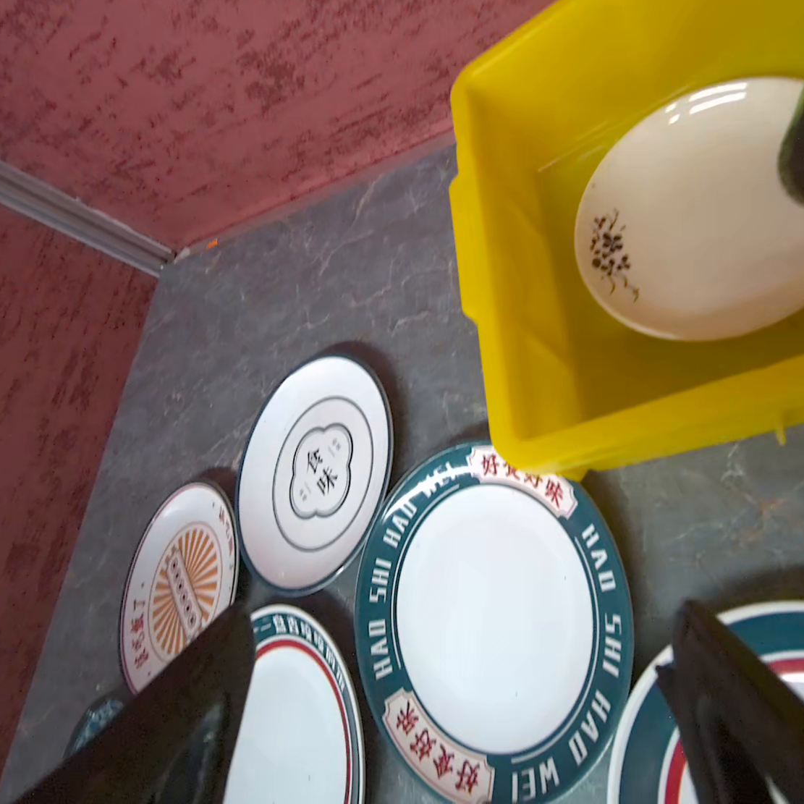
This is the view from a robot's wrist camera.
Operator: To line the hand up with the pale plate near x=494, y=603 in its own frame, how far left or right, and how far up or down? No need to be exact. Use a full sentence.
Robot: The alignment correction needed for the pale plate near x=494, y=603 in the gripper frame is 3 cm to the right and 16 cm down.
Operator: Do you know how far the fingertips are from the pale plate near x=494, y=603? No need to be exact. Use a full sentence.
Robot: The distance from the fingertips to the pale plate near x=494, y=603 is 21 cm.
